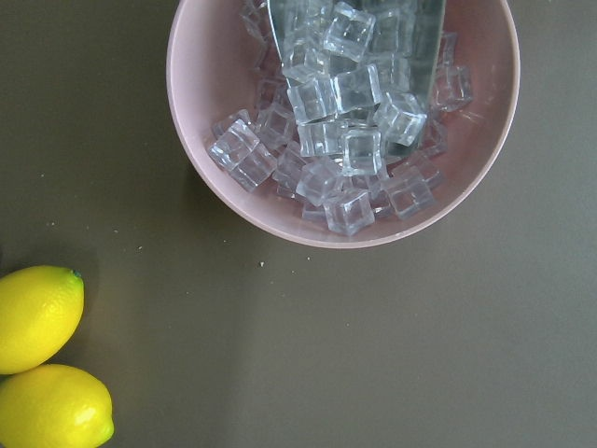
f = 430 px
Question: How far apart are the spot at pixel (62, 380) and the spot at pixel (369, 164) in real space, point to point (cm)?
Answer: roughly 26.6 cm

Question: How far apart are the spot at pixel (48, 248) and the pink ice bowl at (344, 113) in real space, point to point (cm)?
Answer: roughly 26.3 cm

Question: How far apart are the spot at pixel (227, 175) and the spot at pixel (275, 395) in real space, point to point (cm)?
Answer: roughly 18.6 cm

